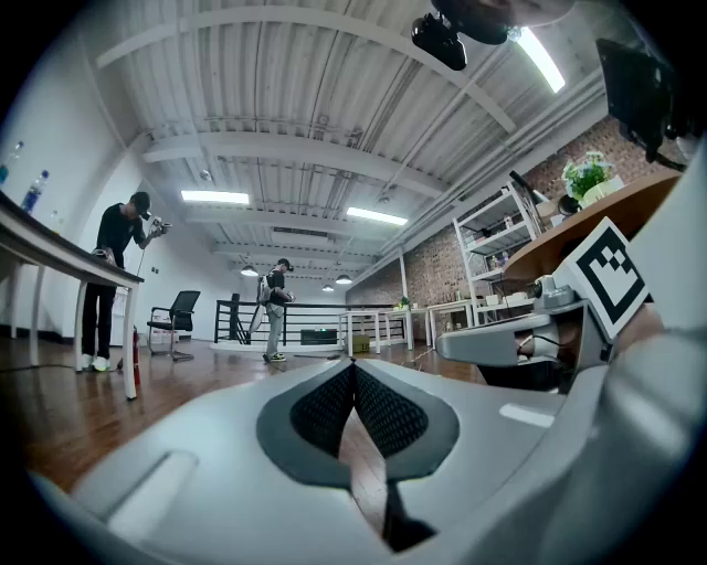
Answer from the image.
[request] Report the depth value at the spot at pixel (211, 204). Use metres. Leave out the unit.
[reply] 2.83
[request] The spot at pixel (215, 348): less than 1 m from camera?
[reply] no
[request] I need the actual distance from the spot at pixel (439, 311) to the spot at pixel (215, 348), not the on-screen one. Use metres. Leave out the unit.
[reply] 4.19
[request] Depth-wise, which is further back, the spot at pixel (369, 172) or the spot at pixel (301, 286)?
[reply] spot at pixel (301, 286)
